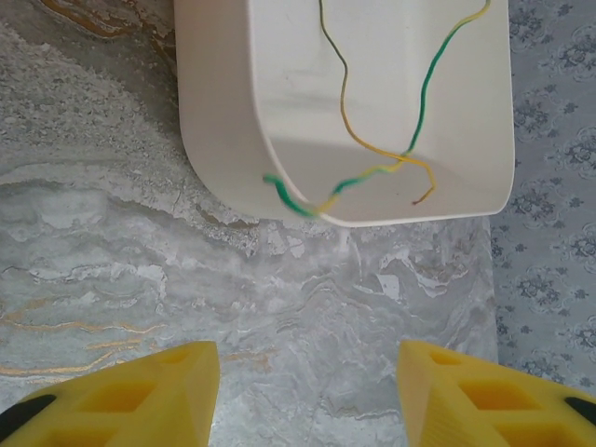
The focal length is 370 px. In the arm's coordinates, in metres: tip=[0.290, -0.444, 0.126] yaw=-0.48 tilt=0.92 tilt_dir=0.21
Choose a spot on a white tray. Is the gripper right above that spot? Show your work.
White tray: pixel (284, 106)
Where the gripper would land: (145, 313)
Offset right in the image ≈ 0.080 m
Offset up in the image ≈ 0.119 m
Image right, in the arm's axes = (cos(yaw), sin(yaw)) = (cos(-0.48), sin(-0.48)) = (0.887, -0.462)
Image up, in the arm's axes = (-sin(yaw), cos(yaw)) = (0.462, 0.887)
Move = offset right × image right + offset up × image up = 0.080 × (0.887, -0.462) + 0.119 × (0.462, 0.887) = (0.126, 0.069) m
Goal = tip + move = (0.290, -0.444) + (0.126, 0.069) = (0.416, -0.375) m
Distance to move = √(0.126² + 0.069²) = 0.144 m
Lined up (within 0.02 m)? 0.144 ≥ 0.02, so no
